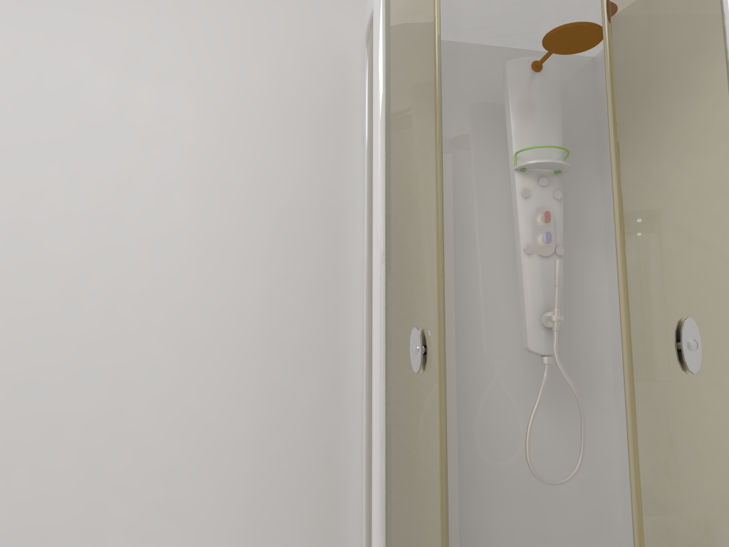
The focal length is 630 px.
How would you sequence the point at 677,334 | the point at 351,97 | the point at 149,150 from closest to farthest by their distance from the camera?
the point at 677,334 < the point at 149,150 < the point at 351,97

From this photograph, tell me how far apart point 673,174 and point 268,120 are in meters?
1.26

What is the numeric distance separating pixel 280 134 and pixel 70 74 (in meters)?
0.67

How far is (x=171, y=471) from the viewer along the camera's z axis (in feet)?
6.06

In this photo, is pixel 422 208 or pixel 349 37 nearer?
pixel 422 208

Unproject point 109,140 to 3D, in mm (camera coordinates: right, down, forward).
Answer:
(-790, -412, 1959)

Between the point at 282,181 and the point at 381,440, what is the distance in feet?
2.95

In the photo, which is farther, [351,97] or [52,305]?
[351,97]

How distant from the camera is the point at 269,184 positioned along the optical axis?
2.04 metres

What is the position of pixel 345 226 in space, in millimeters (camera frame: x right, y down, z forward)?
(-62, -153, 2065)

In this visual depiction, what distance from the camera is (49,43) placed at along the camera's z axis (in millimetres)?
1970

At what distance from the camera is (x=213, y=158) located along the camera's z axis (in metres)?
2.02

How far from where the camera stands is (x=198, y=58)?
2057mm

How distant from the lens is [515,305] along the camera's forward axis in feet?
6.94

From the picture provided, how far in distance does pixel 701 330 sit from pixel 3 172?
190 centimetres

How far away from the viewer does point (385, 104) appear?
175 cm

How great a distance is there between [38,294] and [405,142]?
45.4 inches

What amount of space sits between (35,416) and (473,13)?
5.96 ft

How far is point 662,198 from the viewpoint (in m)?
1.28

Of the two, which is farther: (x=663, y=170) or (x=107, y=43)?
(x=107, y=43)

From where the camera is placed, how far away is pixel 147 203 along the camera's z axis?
6.40 ft

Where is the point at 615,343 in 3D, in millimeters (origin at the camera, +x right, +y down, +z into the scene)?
(848, 237, 2133)

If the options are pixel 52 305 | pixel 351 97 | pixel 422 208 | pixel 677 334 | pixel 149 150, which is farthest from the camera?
pixel 351 97
